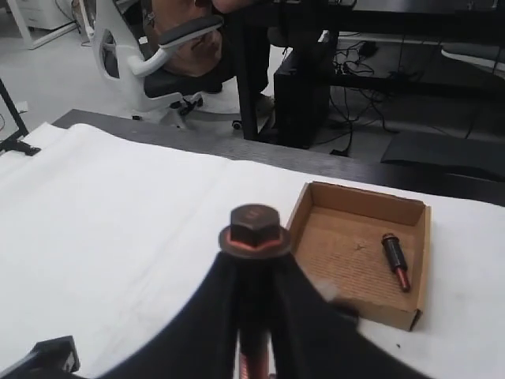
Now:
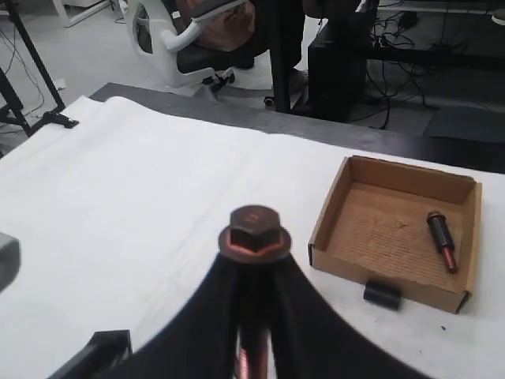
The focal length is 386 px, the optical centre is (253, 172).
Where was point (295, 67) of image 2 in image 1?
[262, 92]
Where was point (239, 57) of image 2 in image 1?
[207, 82]
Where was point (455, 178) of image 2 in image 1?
[407, 202]
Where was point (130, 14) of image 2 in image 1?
[97, 40]
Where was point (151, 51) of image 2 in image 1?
[117, 76]
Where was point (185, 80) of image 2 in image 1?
[153, 104]
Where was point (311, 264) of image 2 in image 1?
hidden
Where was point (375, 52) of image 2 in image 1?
[338, 79]
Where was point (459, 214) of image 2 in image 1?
[411, 235]
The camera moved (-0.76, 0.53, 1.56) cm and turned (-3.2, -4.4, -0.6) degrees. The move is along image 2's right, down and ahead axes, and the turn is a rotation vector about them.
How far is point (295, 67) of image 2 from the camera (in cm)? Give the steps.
Match in image 1: (262, 92)
Lens distortion: small
Corrected for the turn = (262, 92) rotated by (3.2, 4.4, 0.6) degrees = (293, 69)
Shift in x = 293 - 295 = -2 px, too small to triangulate
Depth by eye: about 200.7 cm
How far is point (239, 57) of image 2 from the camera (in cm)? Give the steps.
Match in image 1: (207, 82)
Lens distortion: small
Corrected for the turn = (207, 82) rotated by (3.2, 4.4, 0.6) degrees = (237, 59)
Shift in x = 237 - 239 = -2 px, too small to triangulate
Depth by eye: about 159.9 cm
